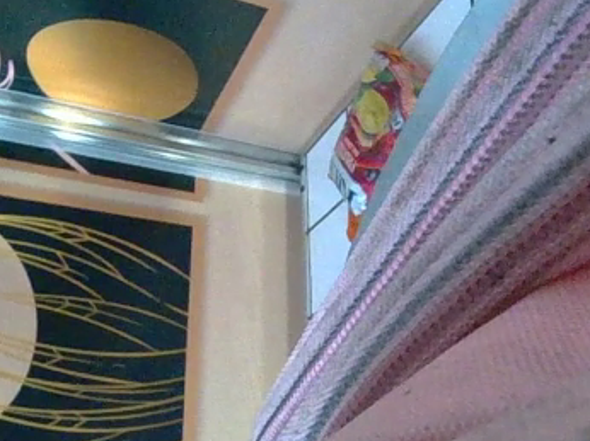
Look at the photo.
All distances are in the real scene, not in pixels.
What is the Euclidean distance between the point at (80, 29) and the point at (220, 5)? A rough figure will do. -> Roughly 14 cm.
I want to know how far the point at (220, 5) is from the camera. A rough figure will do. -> Close to 64 cm.
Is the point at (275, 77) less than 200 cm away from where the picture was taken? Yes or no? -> Yes
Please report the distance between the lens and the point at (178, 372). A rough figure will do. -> Maybe 73 cm.
